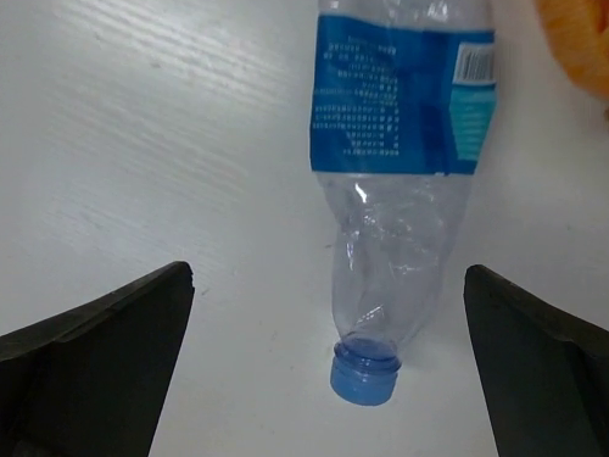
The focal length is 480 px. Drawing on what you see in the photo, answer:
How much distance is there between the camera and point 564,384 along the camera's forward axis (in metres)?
0.078

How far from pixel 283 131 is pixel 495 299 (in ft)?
0.520

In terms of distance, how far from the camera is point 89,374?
3.76 inches

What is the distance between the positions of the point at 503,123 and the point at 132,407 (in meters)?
0.202

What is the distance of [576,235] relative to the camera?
9.36 inches

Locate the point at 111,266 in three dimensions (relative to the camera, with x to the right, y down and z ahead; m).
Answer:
(-0.110, 0.021, 0.284)

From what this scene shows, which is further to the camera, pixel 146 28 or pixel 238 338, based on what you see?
pixel 238 338

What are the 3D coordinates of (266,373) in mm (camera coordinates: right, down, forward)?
(-22, 86, 290)

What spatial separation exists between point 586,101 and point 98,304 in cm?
22.6

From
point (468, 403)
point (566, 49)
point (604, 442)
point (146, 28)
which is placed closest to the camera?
point (604, 442)

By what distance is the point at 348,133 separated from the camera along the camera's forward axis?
190 mm

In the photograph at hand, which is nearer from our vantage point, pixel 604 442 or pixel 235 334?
pixel 604 442

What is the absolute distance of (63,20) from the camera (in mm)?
247

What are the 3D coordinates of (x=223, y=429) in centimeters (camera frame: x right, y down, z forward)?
(-5.0, 12.5, 30.6)

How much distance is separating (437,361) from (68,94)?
24.8 cm

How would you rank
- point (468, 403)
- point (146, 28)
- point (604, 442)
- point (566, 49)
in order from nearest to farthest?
point (604, 442)
point (566, 49)
point (146, 28)
point (468, 403)

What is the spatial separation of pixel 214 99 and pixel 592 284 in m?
0.222

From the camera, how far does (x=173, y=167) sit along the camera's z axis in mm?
261

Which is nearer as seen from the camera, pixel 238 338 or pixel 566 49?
pixel 566 49

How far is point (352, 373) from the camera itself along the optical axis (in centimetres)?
22.6

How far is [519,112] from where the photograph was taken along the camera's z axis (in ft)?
0.738

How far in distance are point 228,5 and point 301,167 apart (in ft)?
0.285

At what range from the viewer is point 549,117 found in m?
0.223
